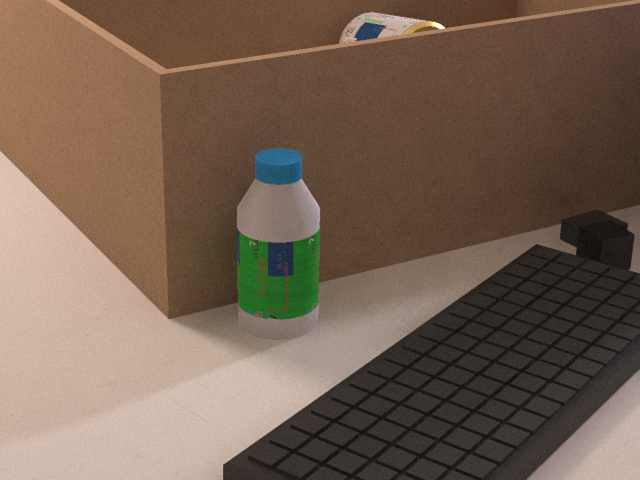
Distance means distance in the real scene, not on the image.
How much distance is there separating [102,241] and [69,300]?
78 millimetres

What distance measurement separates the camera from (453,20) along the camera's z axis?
140.3 centimetres

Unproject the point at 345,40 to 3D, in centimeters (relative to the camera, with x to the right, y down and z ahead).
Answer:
(2.5, -19.7, 130.4)

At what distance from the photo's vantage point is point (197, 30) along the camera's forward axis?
49.34 inches

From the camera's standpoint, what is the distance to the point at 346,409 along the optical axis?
748mm

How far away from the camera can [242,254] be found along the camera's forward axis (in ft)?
2.774

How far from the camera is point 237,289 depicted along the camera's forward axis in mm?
900

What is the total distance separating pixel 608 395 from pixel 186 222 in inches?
11.37

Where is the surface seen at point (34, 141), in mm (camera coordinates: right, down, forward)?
(-231, -80, 1069)

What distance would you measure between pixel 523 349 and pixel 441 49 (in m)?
0.226

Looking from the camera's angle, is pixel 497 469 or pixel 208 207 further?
pixel 208 207

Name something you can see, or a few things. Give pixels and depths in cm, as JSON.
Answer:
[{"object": "keyboard", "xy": [471, 383], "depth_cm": 77.7}, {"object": "bottle", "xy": [278, 250], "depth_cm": 83.1}]

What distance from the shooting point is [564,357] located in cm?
80.7

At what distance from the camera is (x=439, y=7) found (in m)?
1.387

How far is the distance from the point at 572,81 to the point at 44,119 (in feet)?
1.340

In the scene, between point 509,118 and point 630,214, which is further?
point 630,214

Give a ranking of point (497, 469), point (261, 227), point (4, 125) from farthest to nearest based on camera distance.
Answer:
point (4, 125)
point (261, 227)
point (497, 469)

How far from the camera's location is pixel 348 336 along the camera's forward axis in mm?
863
